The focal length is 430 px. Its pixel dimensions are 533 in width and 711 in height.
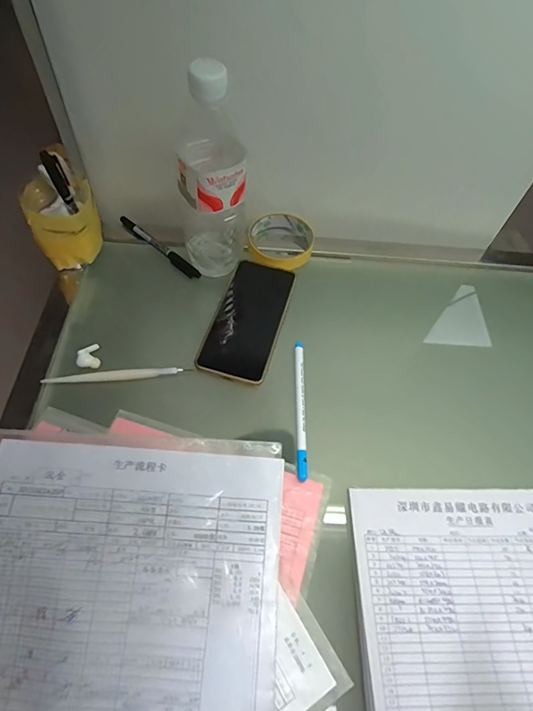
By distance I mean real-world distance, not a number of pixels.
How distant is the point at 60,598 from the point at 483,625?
324 mm

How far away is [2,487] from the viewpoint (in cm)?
30.2

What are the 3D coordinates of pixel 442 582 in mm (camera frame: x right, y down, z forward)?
(148, 192, 360)

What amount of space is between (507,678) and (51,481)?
1.232ft

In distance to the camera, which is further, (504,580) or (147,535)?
(504,580)

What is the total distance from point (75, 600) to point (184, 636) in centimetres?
7.6

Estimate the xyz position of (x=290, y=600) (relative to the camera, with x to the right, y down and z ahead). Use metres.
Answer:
(0.019, 0.199, 0.346)

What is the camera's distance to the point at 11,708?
0.265 metres

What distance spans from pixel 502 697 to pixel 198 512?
10.66 inches

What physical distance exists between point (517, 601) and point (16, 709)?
0.377m

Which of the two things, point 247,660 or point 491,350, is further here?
point 491,350

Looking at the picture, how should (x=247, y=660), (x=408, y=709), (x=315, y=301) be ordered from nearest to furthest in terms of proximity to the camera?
(x=247, y=660)
(x=408, y=709)
(x=315, y=301)

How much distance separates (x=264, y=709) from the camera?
266 mm

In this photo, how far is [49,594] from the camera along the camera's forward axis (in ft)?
0.923

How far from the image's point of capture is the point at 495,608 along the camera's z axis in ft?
1.156

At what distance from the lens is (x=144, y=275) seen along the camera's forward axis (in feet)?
1.753

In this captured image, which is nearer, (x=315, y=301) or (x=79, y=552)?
(x=79, y=552)

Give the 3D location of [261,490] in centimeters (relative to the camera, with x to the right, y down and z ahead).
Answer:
(-0.4, 10.0, 31.4)

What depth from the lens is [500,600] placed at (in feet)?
1.167

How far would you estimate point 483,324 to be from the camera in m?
0.610

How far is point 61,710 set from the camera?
26.4 cm

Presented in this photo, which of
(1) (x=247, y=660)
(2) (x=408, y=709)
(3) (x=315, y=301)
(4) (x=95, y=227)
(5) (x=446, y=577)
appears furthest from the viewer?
(3) (x=315, y=301)

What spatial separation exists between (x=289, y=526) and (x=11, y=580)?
21.2 centimetres
